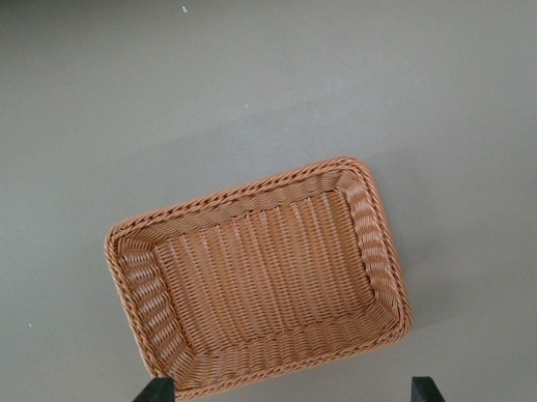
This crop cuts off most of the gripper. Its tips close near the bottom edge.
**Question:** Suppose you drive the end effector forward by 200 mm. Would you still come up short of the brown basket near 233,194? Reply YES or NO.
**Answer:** YES

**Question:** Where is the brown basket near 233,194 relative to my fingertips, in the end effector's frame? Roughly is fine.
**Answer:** 9 cm to the left, 8 cm up and 33 cm forward

